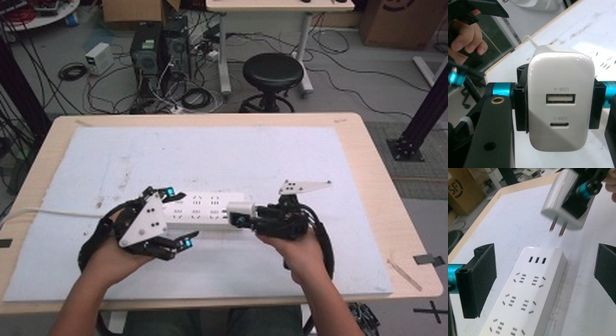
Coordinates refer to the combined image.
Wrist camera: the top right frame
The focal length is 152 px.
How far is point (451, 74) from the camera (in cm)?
15.9
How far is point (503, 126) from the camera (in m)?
0.060
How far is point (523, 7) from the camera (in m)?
1.931
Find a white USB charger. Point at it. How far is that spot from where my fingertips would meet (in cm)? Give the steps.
Where the fingertips would meet: at (552, 95), depth: about 11.2 cm
White USB charger: at (561, 101), depth: about 8.4 cm
Ahead = object depth - fingertip depth = 8.4 - 11.2 = -2.8 cm
Right of the fingertips: about 0.3 cm
Down from the fingertips: about 0.1 cm
Straight-line distance = sqrt(ahead^2 + right^2 + down^2) = sqrt((-2.8)^2 + 0.3^2 + 0.1^2) = 2.8 cm
